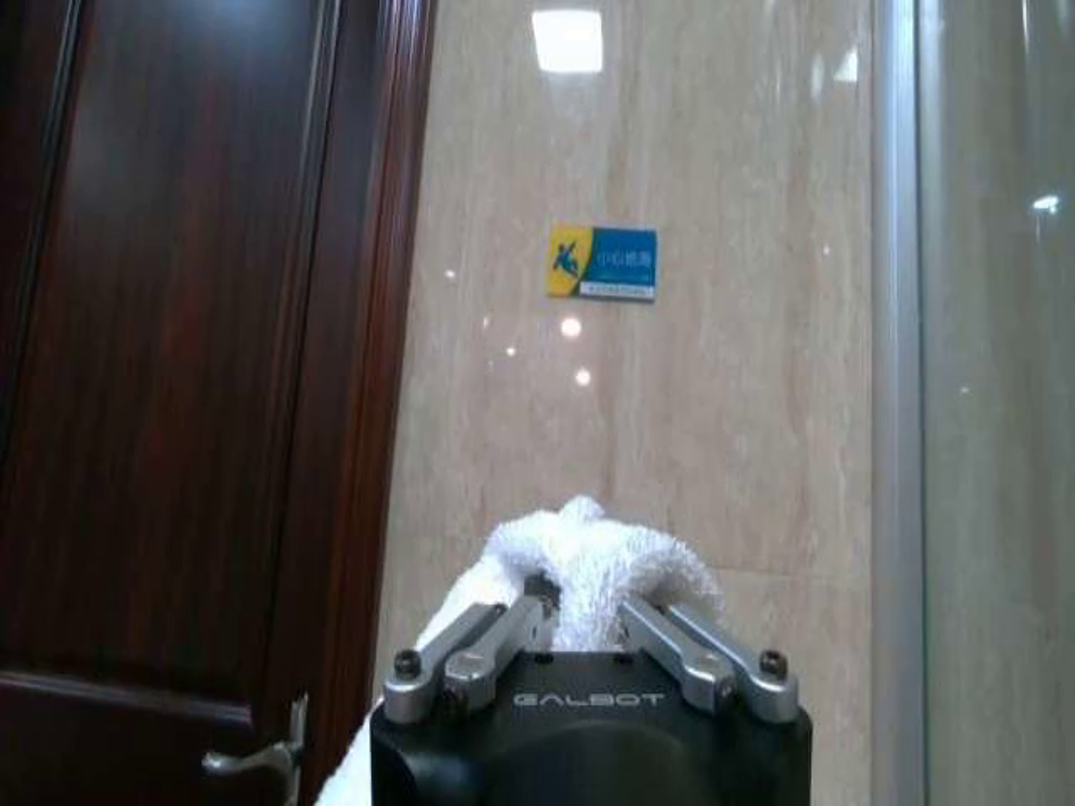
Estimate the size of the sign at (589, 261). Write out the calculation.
Real size ≈ 12.2 cm
Endpoints: (548, 260), (656, 264)
Apparent size = √((656 - 548)² + (264 - 260)²) = 108 px
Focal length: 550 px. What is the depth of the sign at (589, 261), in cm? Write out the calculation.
Depth = focal length · real size / apparent size = 550 · 12.2 / 108 = 62.1 cm
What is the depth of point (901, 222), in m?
0.569
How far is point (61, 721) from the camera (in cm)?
73.4
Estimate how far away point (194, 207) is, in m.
0.763
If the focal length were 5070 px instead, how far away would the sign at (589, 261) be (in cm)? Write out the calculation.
Depth = focal length · real size / apparent size = 5070 · 12.2 / 108 = 572.7 cm
